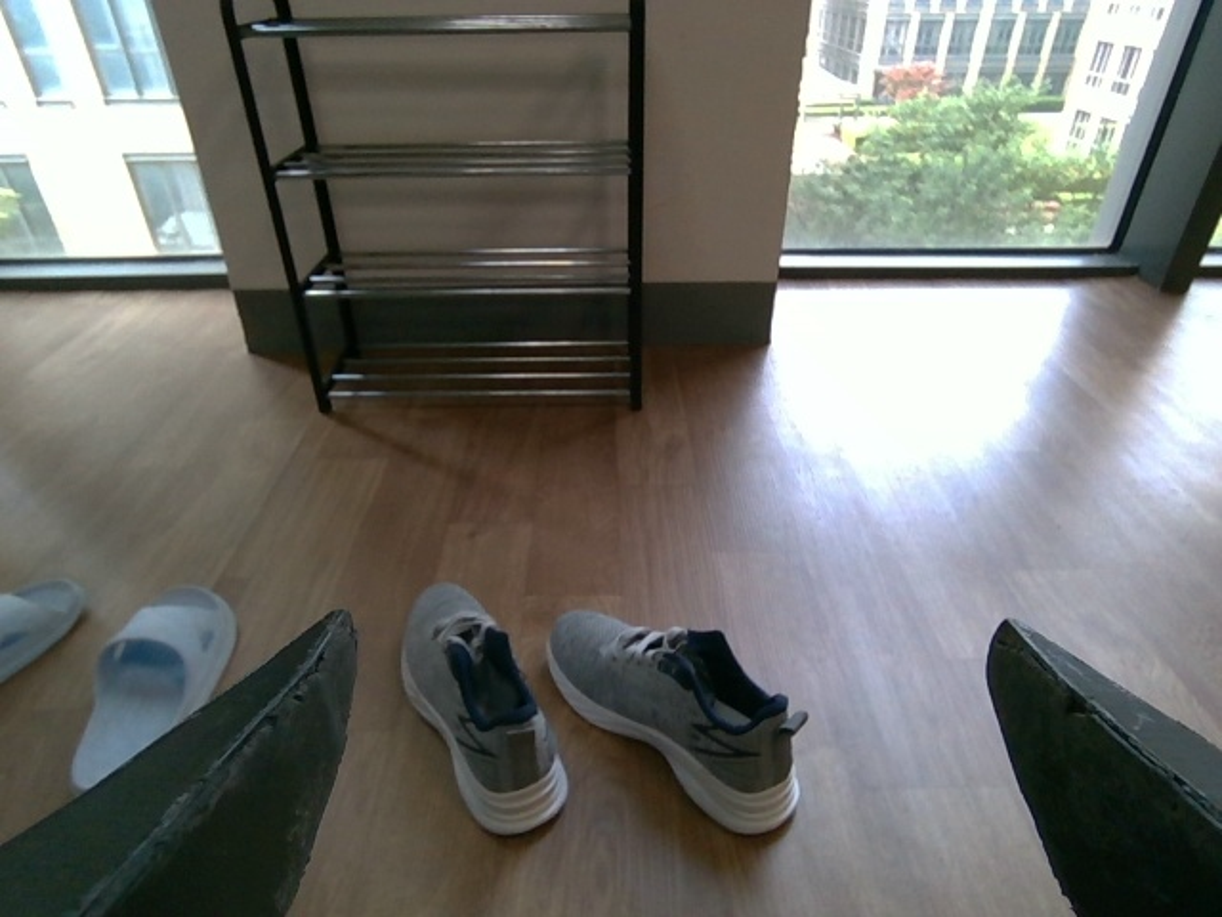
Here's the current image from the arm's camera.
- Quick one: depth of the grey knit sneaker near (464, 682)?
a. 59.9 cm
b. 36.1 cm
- a.
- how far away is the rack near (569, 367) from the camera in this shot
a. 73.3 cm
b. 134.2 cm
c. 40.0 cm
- b.
